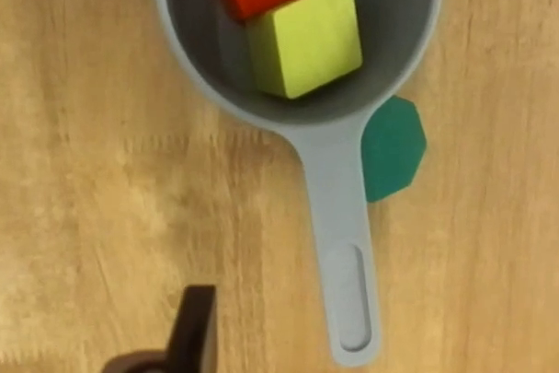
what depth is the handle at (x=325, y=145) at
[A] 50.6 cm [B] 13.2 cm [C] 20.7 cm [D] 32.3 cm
C
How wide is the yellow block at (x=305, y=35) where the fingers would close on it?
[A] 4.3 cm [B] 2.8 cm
B
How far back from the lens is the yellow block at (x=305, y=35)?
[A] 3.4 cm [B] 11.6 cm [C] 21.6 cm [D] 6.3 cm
C
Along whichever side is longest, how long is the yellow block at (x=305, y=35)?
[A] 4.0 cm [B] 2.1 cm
A
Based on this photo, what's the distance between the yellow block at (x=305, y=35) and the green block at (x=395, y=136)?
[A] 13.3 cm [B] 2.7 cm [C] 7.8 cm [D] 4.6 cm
D
